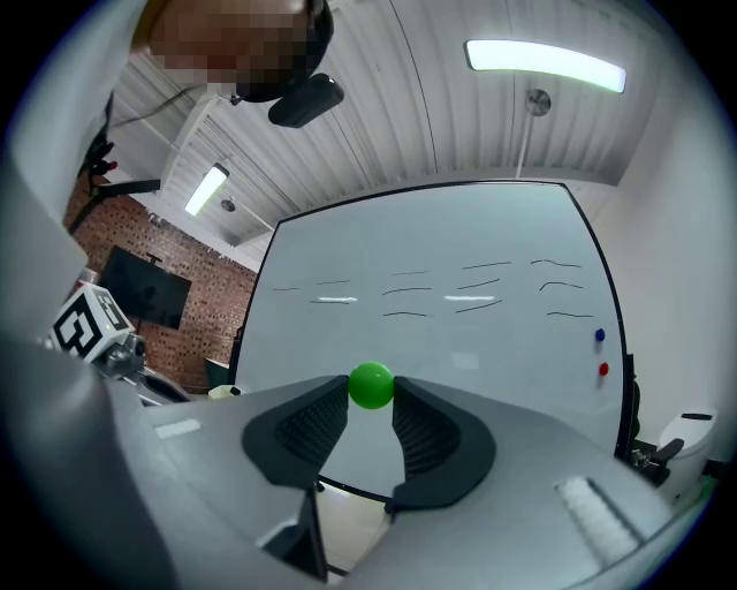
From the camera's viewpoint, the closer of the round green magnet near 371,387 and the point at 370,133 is the round green magnet near 371,387.
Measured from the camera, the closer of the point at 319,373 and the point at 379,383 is the point at 379,383.
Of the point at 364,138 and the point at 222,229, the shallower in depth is the point at 364,138.
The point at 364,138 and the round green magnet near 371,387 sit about 165 cm from each other.
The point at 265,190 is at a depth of 162 cm.
